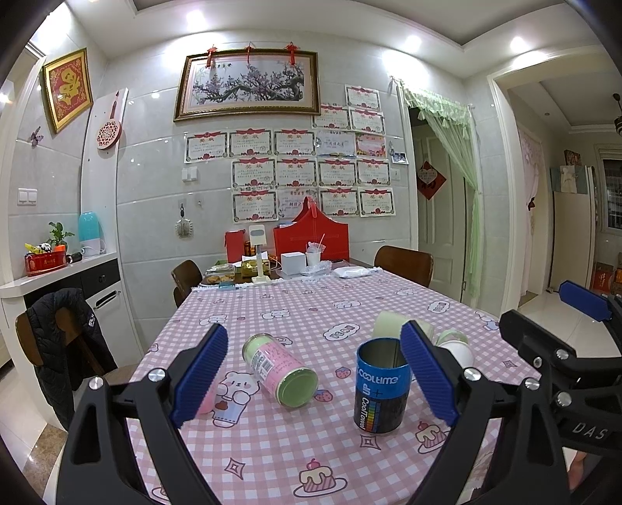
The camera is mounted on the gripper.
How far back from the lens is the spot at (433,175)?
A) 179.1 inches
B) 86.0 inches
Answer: B
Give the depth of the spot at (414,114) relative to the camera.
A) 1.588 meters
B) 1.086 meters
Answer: A
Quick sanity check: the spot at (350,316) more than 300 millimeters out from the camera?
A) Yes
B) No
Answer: A
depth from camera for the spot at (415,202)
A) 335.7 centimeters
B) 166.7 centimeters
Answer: B
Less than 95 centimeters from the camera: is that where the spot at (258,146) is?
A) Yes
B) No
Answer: B
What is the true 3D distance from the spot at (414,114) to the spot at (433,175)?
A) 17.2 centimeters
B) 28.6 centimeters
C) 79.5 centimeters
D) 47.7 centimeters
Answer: C
